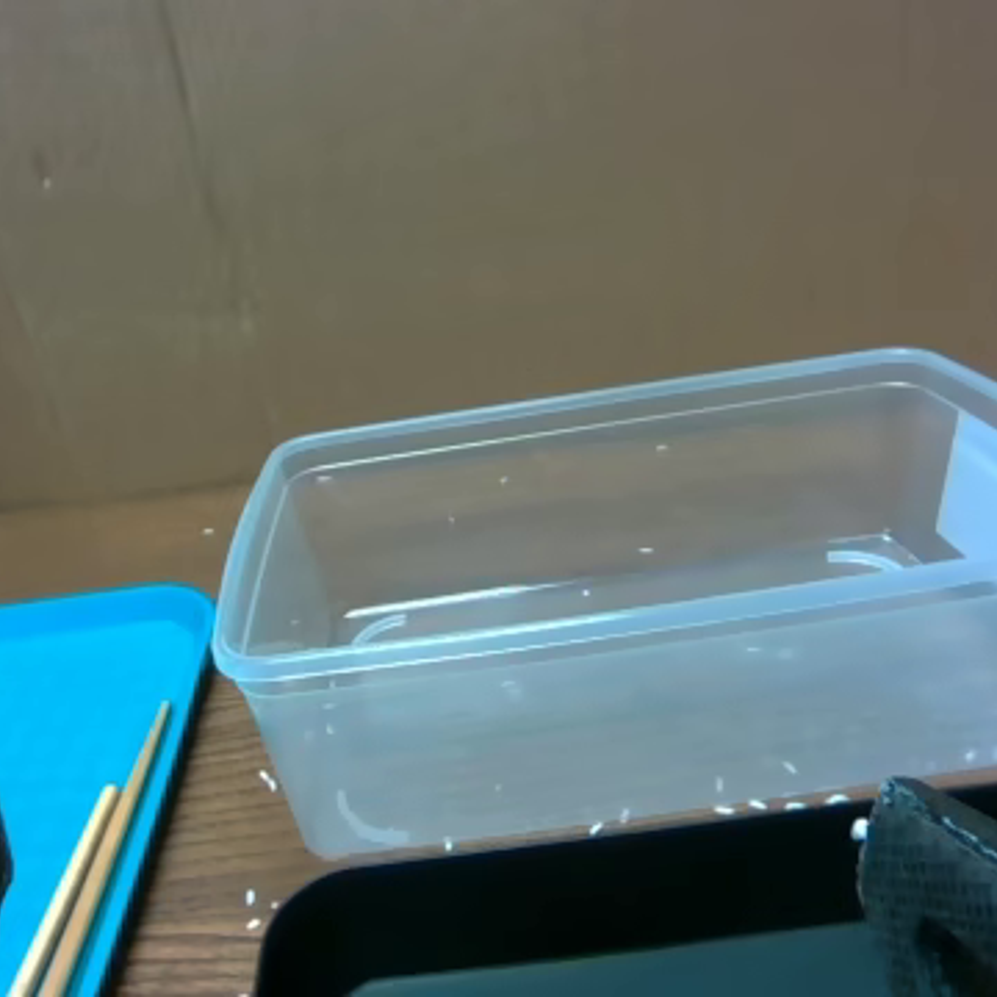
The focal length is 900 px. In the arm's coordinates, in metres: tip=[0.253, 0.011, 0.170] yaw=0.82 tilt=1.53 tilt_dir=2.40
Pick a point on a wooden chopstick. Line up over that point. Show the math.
Wooden chopstick: at (114, 834)
Where the gripper would land: below the picture
Error right in the picture ≈ -0.150 m
Error up in the picture ≈ 0.179 m
Picture right, in the arm's axes = (cos(yaw), sin(yaw)) = (cos(0.82), sin(0.82)) = (0.682, 0.731)
Picture up, in the arm's axes = (-sin(yaw), cos(yaw)) = (-0.731, 0.682)
Move = error right * picture right + error up * picture up = -0.150 * (0.682, 0.731) + 0.179 * (-0.731, 0.682) = (-0.233, 0.012) m
Target = tip + move = (0.253, 0.011) + (-0.233, 0.012) = (0.020, 0.023) m
Length of the move = sqrt((-0.233)^2 + 0.012^2) = 0.233 m
Lined up to begin with (within 0.02 m)? 0.233 >= 0.02, so no
